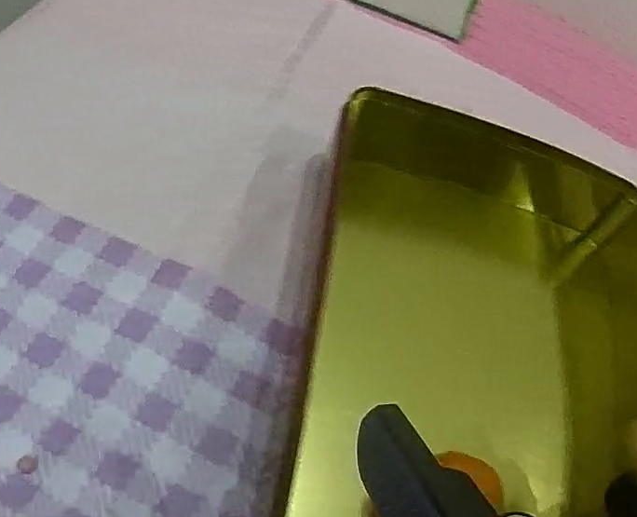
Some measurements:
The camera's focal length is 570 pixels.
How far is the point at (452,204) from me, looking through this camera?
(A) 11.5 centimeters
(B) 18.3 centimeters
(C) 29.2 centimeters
C
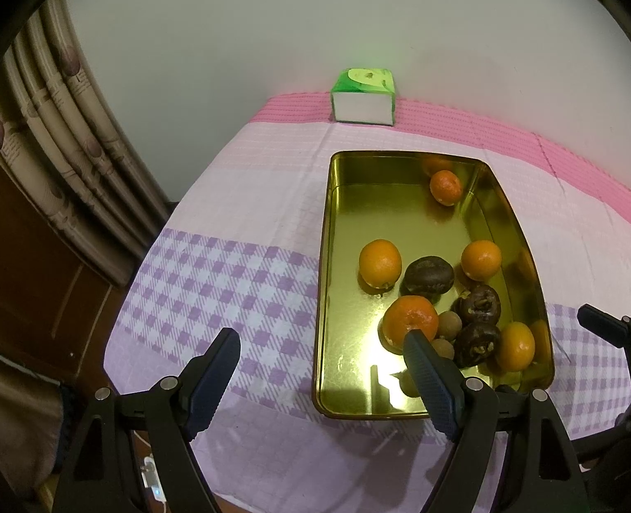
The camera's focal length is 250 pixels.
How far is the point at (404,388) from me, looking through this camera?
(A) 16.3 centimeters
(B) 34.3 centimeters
A
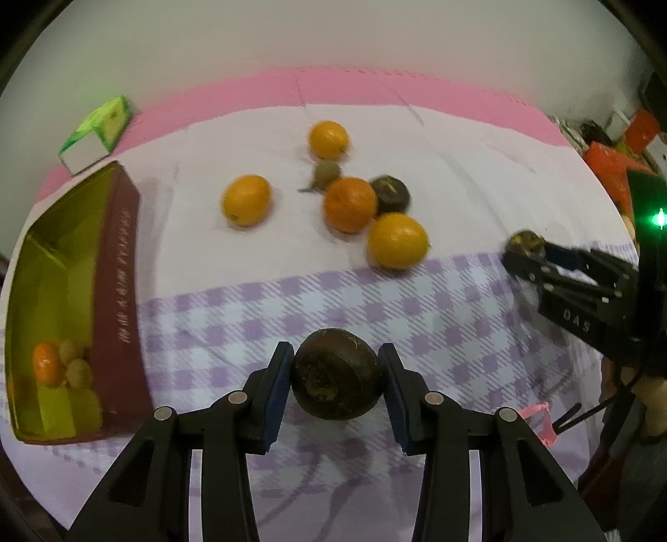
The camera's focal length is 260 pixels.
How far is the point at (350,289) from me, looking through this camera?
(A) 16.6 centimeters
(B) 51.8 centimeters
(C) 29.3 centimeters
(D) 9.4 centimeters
A
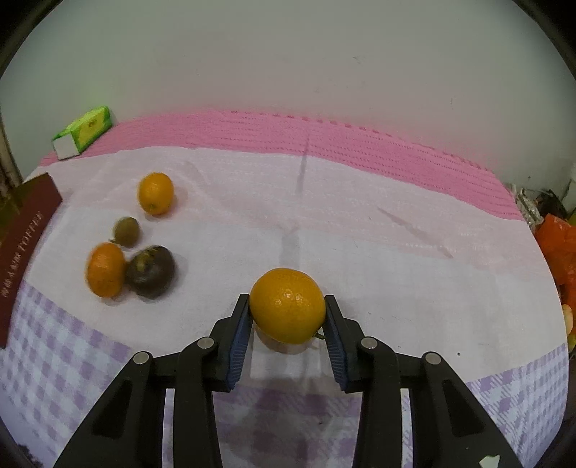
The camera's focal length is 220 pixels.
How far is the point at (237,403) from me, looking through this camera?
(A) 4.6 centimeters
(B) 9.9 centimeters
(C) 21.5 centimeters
B
